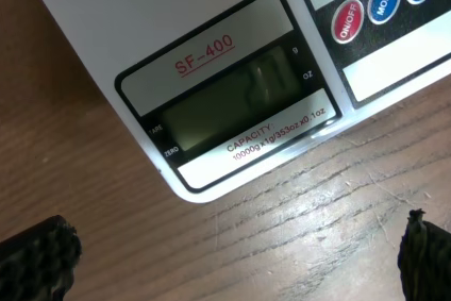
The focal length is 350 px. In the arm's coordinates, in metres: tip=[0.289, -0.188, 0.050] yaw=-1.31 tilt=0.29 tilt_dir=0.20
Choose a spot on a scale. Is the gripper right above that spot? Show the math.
Scale: pixel (250, 46)
Where the gripper would land: (237, 184)
Gap right in the image ≈ 0.004 m
Gap up in the image ≈ 0.054 m
Image right, in the arm's axes = (cos(yaw), sin(yaw)) = (cos(-1.31), sin(-1.31)) = (0.258, -0.966)
Image up, in the arm's axes = (-sin(yaw), cos(yaw)) = (0.966, 0.258)
Move = gap right × image right + gap up × image up = 0.004 × (0.258, -0.966) + 0.054 × (0.966, 0.258) = (0.053, 0.010) m
Goal = tip + move = (0.289, -0.188) + (0.053, 0.010) = (0.342, -0.178) m
Length of the move = √(0.053² + 0.010²) = 0.054 m
Lined up (within 0.02 m)? 0.054 ≥ 0.02, so no
